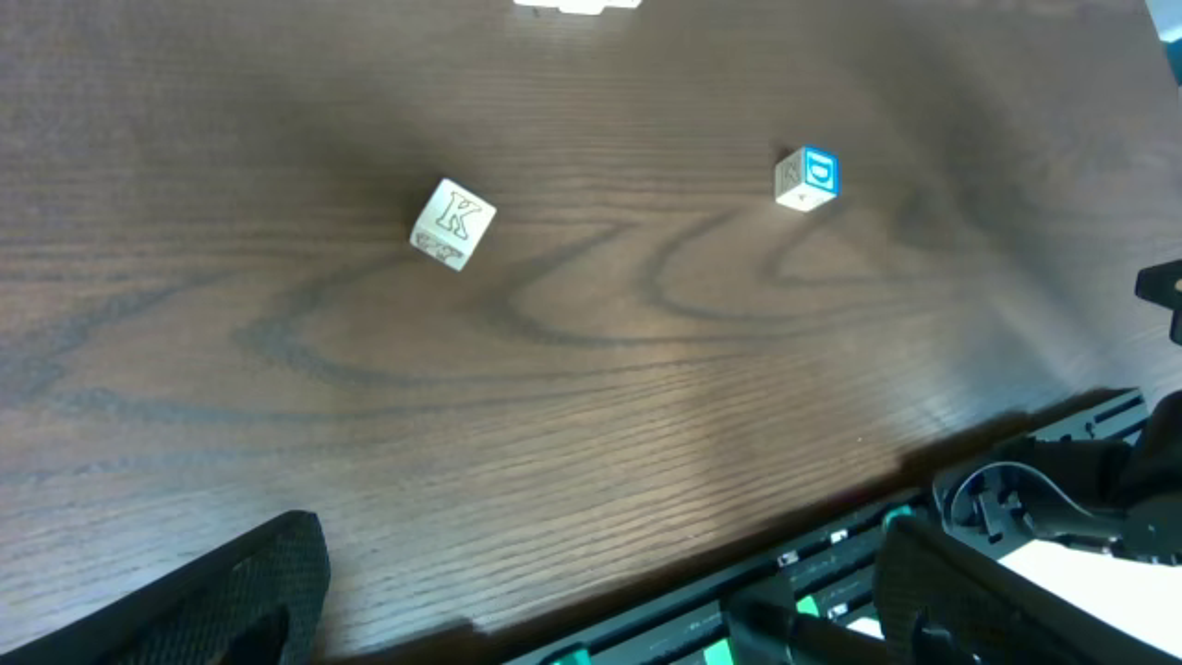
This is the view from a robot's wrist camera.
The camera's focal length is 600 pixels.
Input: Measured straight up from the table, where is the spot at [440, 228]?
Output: approximately 2.9cm
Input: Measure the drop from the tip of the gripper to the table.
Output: approximately 22.1cm
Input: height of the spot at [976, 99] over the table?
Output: approximately 0.0cm
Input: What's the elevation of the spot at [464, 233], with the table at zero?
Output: approximately 3.0cm
